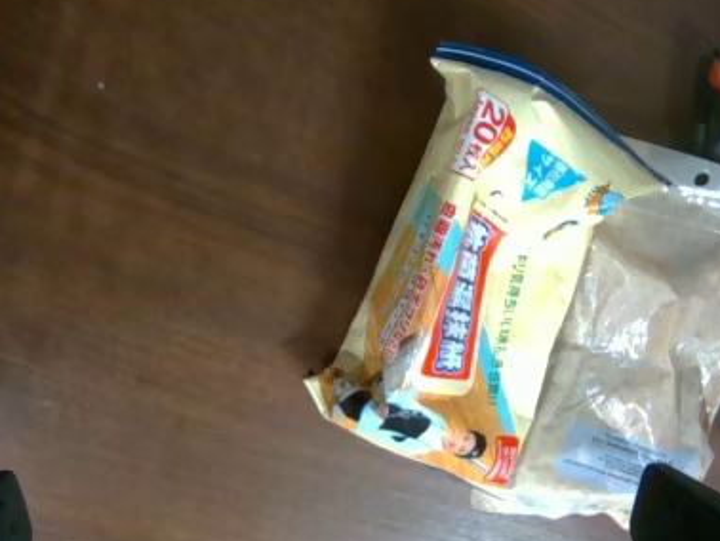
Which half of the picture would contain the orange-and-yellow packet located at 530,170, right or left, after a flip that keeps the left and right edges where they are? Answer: right
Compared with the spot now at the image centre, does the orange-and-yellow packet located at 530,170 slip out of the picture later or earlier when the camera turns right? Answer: later
